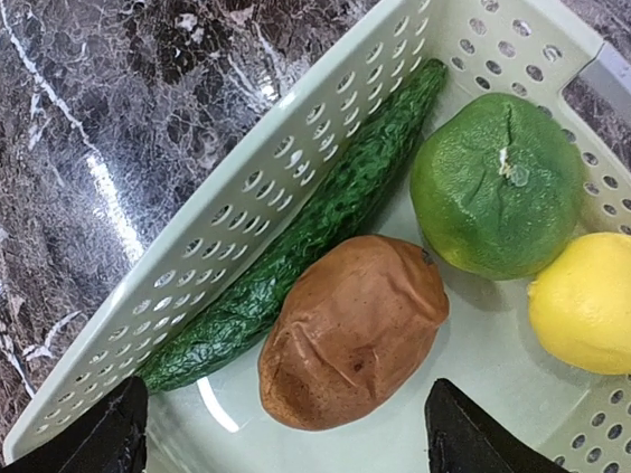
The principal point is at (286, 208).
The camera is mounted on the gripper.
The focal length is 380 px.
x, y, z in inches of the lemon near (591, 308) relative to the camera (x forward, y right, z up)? [4.3, 4.6, -1.5]
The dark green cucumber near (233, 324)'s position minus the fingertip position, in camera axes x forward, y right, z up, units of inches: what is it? [2.6, -0.9, 0.1]
